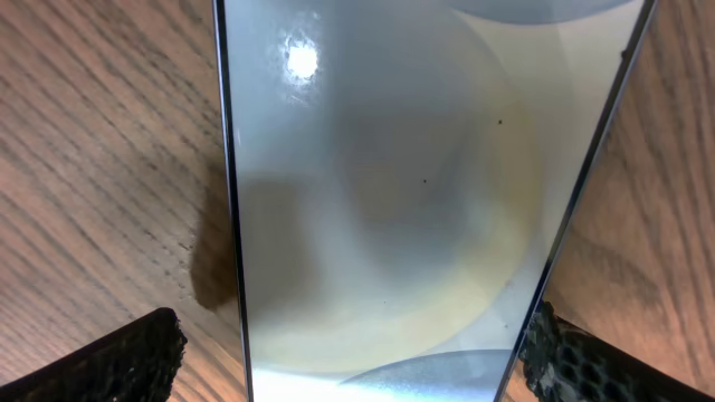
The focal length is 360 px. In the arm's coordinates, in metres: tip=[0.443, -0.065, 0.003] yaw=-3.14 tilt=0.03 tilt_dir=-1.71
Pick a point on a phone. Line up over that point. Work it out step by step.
Phone: at (358, 363)
Spot straight below the gripper: (355, 308)
Offset right in the image ≈ 0.001 m
Offset up in the image ≈ -0.022 m
Image right, in the arm's axes = (cos(yaw), sin(yaw)) = (cos(-3.14), sin(-3.14)) = (-1.000, -0.002)
Image up, in the arm's axes = (-sin(yaw), cos(yaw)) = (0.002, -1.000)
Move = offset right × image right + offset up × image up = 0.001 × (-1.000, -0.002) + (-0.022) × (0.002, -1.000) = (-0.001, 0.022) m
Goal = tip + move = (0.443, -0.065) + (-0.001, 0.022) = (0.442, -0.043) m
Length of the move = √((-0.001)² + 0.022²) = 0.022 m
Already lined up (within 0.02 m)? 0.022 ≥ 0.02, so no
